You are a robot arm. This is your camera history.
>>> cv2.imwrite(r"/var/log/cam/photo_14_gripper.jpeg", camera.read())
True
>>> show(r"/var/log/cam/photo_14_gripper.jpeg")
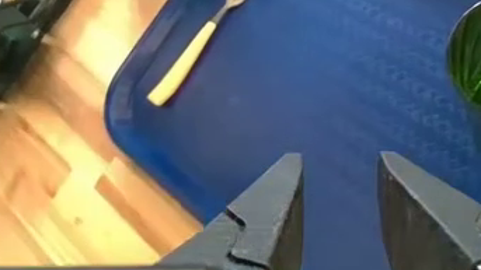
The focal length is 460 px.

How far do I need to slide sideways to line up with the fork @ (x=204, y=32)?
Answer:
12.1 cm left
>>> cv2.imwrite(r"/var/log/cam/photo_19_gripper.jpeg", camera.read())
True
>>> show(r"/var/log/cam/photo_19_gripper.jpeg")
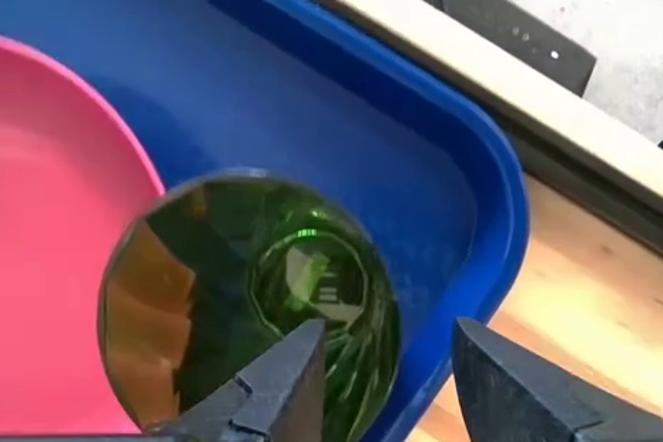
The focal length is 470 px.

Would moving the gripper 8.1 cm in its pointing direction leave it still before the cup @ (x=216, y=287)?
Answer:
no
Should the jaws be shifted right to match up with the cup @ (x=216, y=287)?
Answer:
no
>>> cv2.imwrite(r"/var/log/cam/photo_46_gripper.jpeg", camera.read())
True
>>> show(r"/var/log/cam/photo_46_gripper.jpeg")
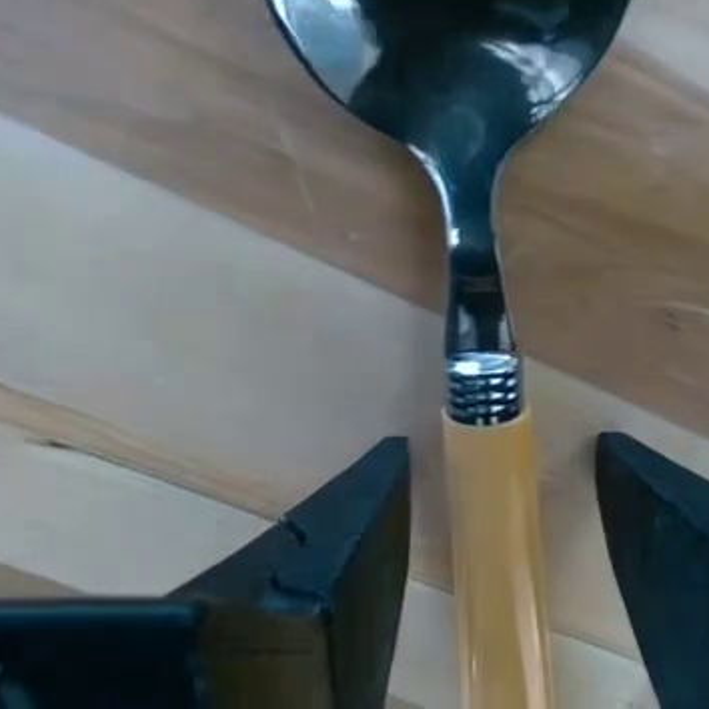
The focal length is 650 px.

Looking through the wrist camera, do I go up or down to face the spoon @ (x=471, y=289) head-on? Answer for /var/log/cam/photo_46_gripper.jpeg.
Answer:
up
